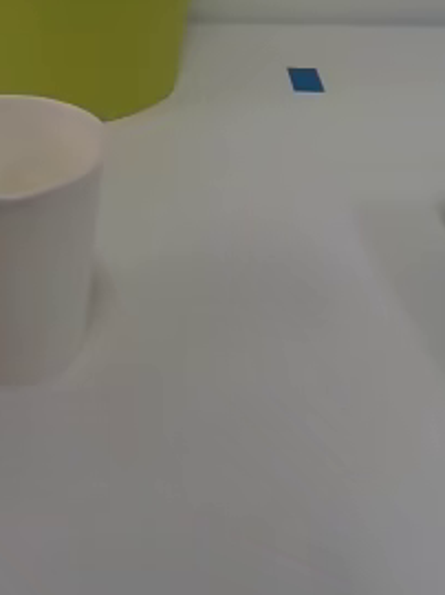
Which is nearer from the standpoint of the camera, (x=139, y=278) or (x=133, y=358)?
(x=133, y=358)

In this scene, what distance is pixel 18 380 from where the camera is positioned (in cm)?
29.7

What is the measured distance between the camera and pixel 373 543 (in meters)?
0.258

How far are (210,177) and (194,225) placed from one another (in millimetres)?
47

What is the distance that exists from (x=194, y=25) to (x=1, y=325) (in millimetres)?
387

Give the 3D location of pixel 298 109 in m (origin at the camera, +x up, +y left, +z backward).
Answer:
(0.109, -0.044, -0.498)

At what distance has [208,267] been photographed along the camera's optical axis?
36.4 centimetres

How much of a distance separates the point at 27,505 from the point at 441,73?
0.411m

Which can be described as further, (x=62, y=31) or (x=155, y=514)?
(x=62, y=31)

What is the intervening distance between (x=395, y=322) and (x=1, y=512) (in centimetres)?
16.8

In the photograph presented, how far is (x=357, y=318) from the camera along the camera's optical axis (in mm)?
342

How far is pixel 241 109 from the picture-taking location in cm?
49.4

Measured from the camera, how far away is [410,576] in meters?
0.249

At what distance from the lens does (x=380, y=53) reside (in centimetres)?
57.8

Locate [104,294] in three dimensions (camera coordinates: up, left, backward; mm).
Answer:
(2, 47, -345)

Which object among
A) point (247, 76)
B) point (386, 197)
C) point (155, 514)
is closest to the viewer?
point (155, 514)

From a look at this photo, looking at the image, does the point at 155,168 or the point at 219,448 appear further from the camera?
the point at 155,168

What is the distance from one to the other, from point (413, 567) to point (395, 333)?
4.17 inches

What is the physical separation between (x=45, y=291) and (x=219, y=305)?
8.9cm

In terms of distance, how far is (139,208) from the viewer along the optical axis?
15.69 inches

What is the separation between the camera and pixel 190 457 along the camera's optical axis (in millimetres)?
279

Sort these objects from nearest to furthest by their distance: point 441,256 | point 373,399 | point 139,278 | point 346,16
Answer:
1. point 373,399
2. point 139,278
3. point 441,256
4. point 346,16

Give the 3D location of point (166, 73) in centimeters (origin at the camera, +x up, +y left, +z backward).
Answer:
(13.0, 3.3, -49.4)
